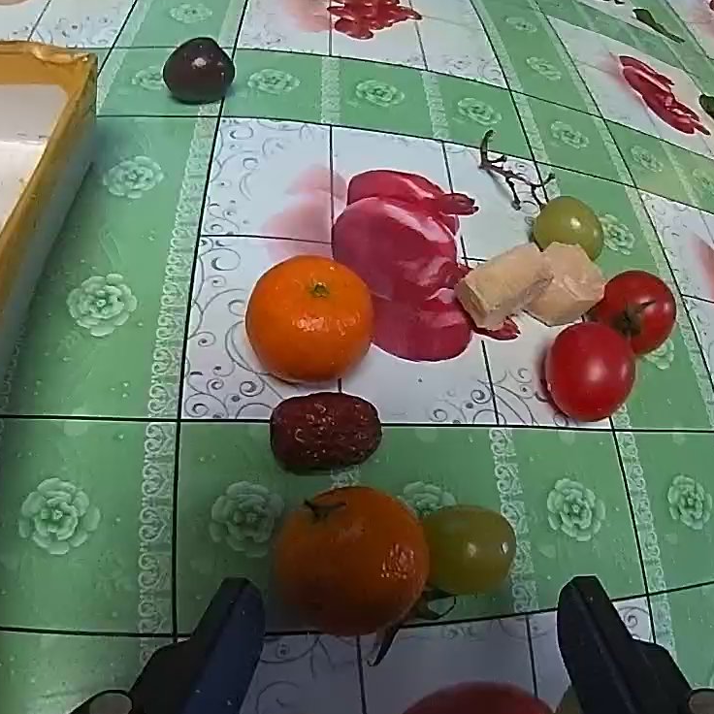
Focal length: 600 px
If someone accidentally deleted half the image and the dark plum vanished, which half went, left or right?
Left.
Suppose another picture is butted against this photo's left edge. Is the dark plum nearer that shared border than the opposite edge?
Yes.
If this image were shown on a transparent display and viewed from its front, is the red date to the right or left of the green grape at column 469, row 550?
Left.
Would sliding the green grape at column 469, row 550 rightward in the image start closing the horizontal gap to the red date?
No.
